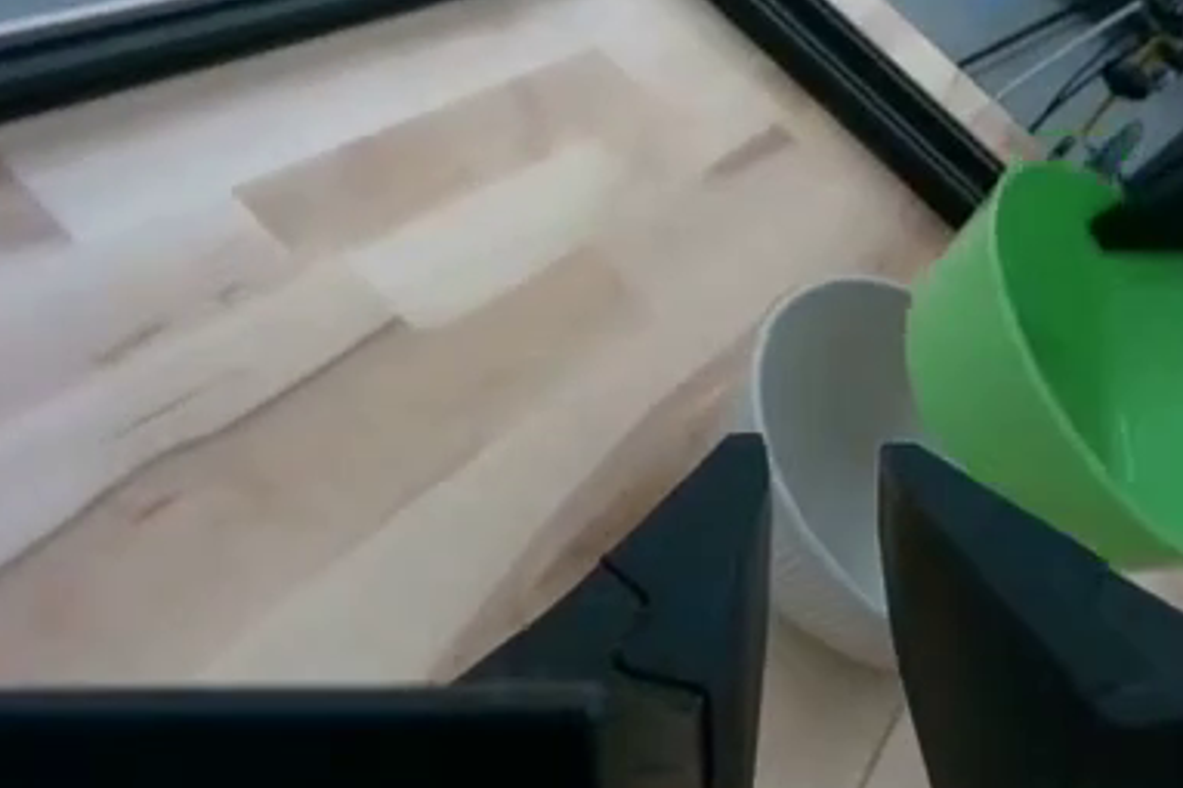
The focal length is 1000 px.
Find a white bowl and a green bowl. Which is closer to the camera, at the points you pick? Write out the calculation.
White bowl: at (832, 409), depth ≈ 40.2 cm
Green bowl: at (1085, 387), depth ≈ 31.5 cm
Compare the depths: 31.5 < 40.2
Answer: green bowl
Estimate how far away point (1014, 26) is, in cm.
328.9
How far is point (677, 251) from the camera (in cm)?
46.2
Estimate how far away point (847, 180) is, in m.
0.574
